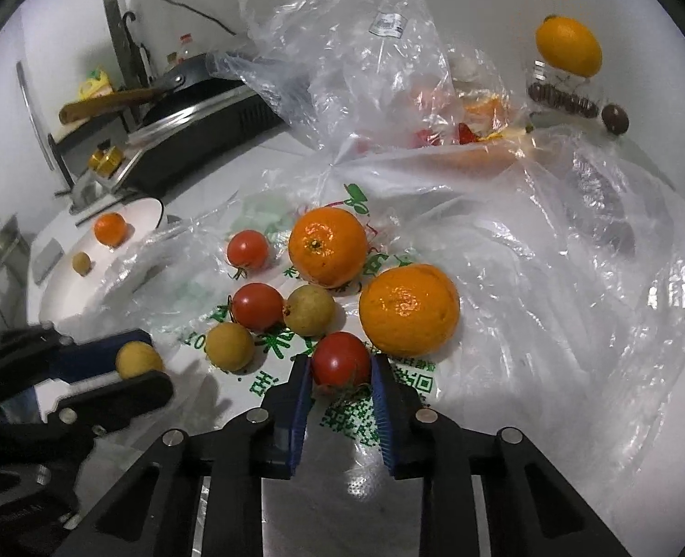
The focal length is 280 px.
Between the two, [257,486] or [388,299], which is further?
[388,299]

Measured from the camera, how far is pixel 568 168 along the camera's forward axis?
6.30 inches

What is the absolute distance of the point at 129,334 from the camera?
4.19 inches

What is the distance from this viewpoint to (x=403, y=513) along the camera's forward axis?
8.3 centimetres

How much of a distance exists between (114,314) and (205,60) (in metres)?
0.438

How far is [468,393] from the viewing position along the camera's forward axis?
0.113 metres

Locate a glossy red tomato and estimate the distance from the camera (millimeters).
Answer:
(339,358), 110 millimeters

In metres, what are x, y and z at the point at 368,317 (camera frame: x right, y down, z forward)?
(0.011, 0.016, 0.116)

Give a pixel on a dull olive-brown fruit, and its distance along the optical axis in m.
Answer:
(309, 310), 0.134 m

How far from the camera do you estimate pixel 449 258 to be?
14.5cm

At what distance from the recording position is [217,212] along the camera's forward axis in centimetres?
19.5

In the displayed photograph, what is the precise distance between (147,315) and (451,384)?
0.653 feet

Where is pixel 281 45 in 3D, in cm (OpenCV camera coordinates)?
(-6.0, -23.4, 20.8)

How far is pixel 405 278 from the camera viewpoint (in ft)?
0.376

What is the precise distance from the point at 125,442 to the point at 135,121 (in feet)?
3.981

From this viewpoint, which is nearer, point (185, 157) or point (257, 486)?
point (257, 486)

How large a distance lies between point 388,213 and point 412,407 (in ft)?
0.352

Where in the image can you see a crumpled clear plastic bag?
(551,272)

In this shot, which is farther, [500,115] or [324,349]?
[500,115]

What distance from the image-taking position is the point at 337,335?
0.121 meters
